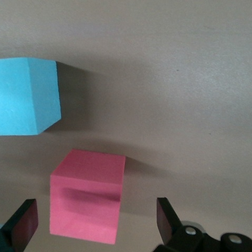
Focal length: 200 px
1. Is the light blue block at (x=7, y=97) less than 50 millimetres from where the fingers end? (yes/no)
No
